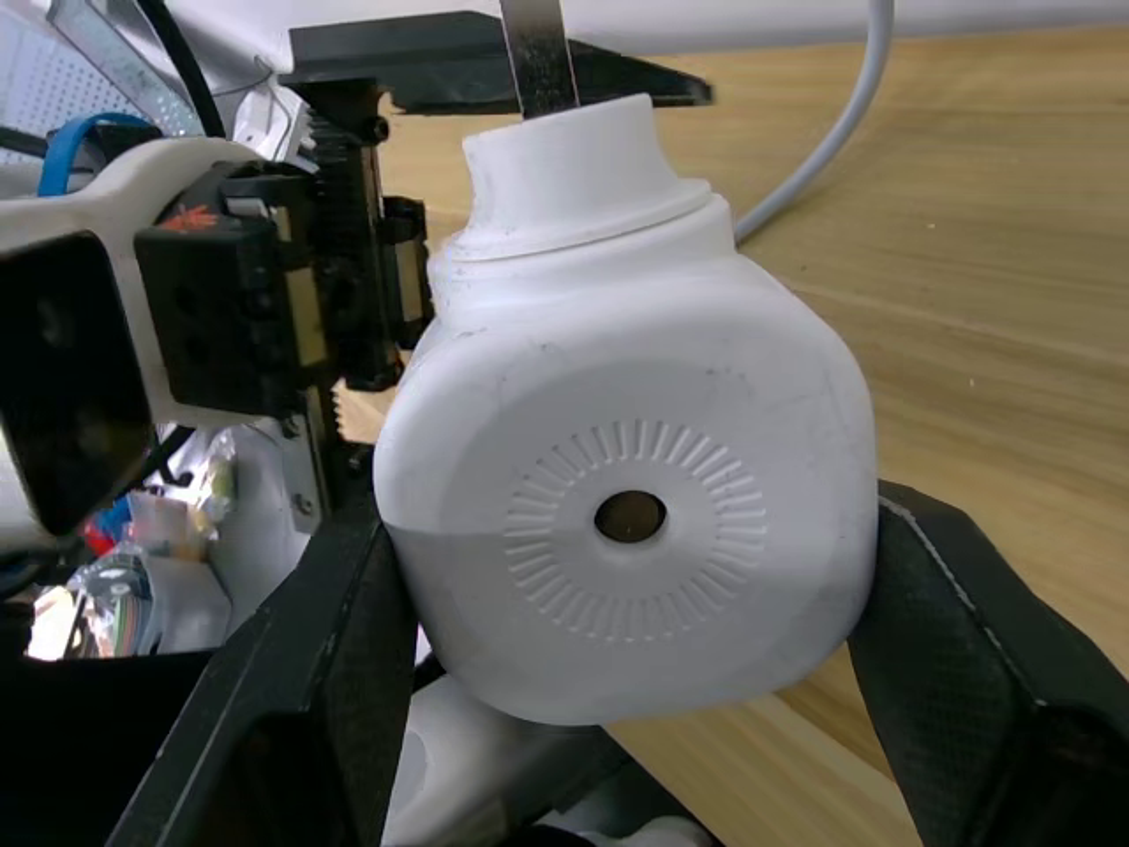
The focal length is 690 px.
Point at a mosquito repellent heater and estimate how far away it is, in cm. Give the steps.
Pixel: (628, 512)
Edges: (552, 117), (679, 711)
Size in the image = √((679 − 552)² + (711 − 117)²) = 607 px
Actual size ≈ 7.1 cm
Distance = focal length × actual size ÷ size in the image = 690 × 7.1 ÷ 607 = 8.1 cm
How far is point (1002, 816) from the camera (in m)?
0.062
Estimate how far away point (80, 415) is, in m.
0.115
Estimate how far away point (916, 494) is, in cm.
8.2
